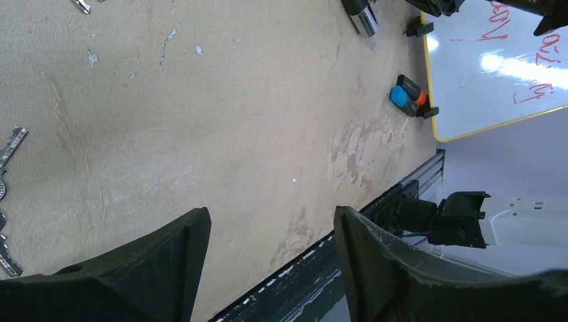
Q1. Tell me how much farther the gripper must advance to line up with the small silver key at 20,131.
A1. 3.1 cm

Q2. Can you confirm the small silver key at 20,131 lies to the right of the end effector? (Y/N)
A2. N

